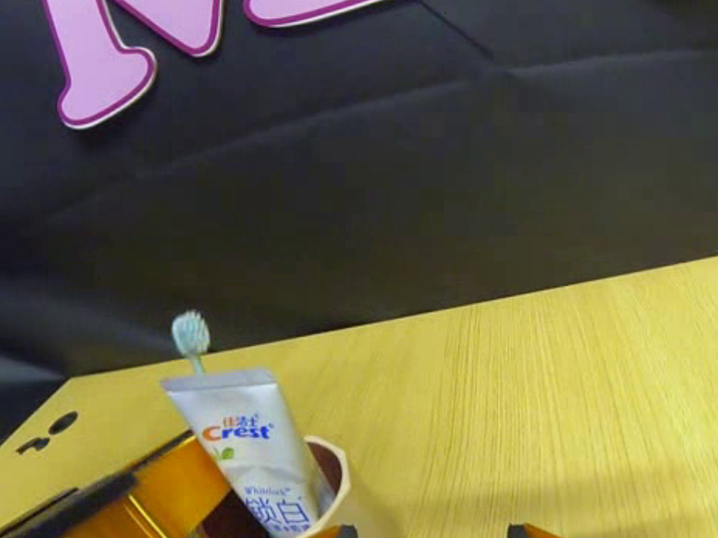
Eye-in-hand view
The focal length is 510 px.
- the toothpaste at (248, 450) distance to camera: 16 centimetres.
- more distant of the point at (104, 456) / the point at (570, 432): The point at (104, 456).
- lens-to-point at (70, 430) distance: 58 centimetres.
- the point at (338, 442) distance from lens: 37 centimetres.
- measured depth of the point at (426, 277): 48 centimetres.
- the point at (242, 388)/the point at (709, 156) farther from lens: The point at (709, 156).
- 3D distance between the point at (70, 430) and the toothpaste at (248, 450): 59 centimetres.
